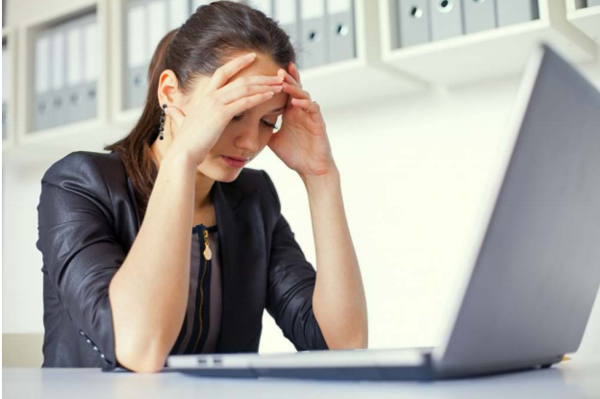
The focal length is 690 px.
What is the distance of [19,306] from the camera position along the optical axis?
9.73 ft

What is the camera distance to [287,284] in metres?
1.37

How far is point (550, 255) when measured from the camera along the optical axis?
545 mm

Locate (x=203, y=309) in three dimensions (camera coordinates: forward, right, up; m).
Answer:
(1.22, -0.17, -0.19)

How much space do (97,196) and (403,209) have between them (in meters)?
1.16

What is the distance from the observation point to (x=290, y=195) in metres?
2.34

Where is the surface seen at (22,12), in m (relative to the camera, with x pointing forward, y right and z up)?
(3.14, -1.25, 0.84)

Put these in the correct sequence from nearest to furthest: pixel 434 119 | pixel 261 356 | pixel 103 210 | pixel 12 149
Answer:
pixel 261 356 → pixel 103 210 → pixel 434 119 → pixel 12 149

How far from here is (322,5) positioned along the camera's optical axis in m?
1.92

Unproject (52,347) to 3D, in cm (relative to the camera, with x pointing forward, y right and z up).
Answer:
(123, -44, -26)

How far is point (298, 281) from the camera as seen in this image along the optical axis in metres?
1.36

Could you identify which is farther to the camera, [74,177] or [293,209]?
[293,209]

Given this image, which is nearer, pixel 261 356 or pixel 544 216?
pixel 544 216

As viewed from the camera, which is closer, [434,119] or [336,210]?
[336,210]

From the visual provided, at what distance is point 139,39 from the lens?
231 cm

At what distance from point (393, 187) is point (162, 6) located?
95 cm

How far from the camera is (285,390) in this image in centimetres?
56

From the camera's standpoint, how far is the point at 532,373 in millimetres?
638

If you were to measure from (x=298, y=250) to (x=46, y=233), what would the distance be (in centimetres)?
54

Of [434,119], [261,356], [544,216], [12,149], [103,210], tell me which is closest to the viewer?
[544,216]

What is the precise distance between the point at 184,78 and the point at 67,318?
47cm

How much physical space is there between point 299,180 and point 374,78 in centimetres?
52

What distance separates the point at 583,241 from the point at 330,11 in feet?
4.71
